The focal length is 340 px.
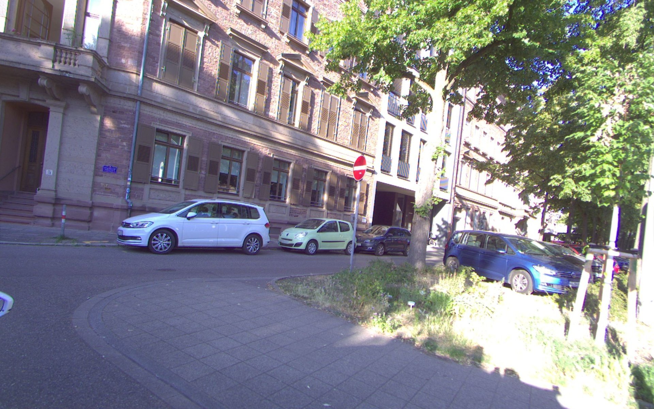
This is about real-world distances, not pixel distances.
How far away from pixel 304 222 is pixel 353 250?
2474mm

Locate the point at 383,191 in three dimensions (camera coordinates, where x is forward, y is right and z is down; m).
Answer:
(28.52, 4.64, -1.80)

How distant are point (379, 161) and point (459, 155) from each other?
1189cm

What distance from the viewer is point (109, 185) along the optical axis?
1169 cm

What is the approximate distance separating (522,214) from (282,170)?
129 ft

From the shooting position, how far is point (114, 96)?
456 inches

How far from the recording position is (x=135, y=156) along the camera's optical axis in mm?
11871

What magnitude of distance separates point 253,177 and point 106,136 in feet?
18.8

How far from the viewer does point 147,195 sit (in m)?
12.3

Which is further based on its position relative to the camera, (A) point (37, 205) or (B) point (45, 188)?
(A) point (37, 205)

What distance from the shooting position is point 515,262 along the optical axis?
30.8ft

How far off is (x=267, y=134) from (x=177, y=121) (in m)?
4.10

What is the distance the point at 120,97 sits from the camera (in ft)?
38.2

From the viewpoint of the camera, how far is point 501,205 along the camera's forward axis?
39453 mm

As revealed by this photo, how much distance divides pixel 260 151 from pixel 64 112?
7183mm

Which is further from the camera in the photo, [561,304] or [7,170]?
[7,170]

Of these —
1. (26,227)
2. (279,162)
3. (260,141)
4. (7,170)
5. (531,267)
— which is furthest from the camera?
(279,162)

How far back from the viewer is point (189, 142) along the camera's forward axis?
13.2 m

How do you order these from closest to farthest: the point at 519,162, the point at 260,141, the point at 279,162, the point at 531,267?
1. the point at 531,267
2. the point at 260,141
3. the point at 279,162
4. the point at 519,162

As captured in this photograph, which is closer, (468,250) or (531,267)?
(531,267)

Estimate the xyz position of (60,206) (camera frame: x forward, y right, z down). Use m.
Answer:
(11.27, -8.98, -0.23)

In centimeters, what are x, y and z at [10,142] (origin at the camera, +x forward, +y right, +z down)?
(1163, -1099, -237)

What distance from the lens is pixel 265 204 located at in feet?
52.5
